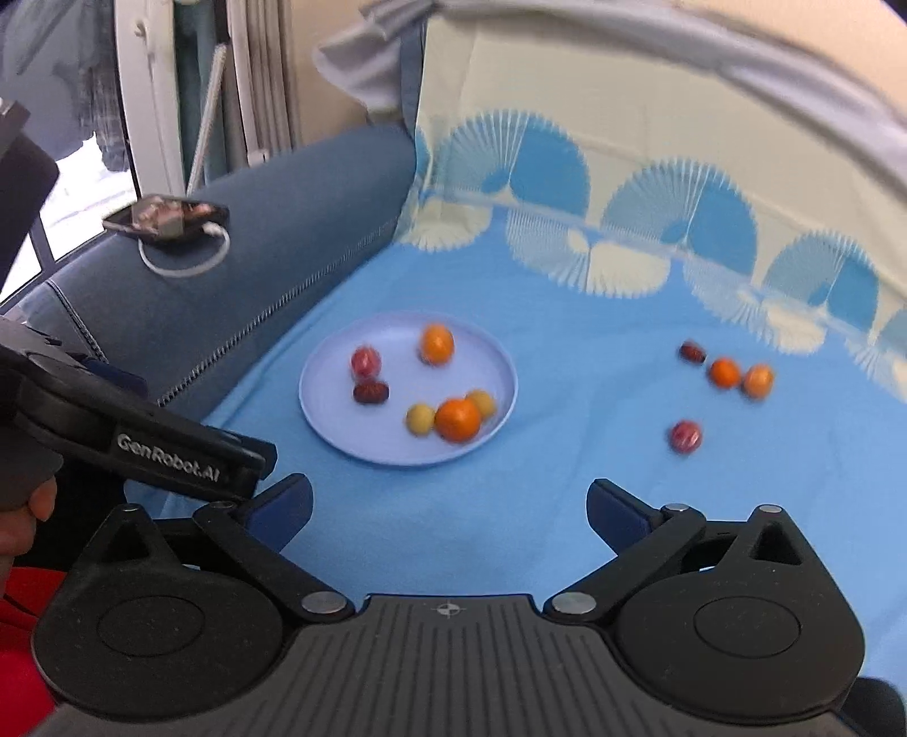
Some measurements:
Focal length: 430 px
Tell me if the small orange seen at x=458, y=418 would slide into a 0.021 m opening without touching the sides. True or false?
false
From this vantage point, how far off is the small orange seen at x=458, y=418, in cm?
34.2 cm
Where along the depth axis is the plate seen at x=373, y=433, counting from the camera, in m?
0.361 m
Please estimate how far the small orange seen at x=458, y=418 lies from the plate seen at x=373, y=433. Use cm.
7.7 cm
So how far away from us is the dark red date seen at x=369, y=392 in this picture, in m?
0.375 m
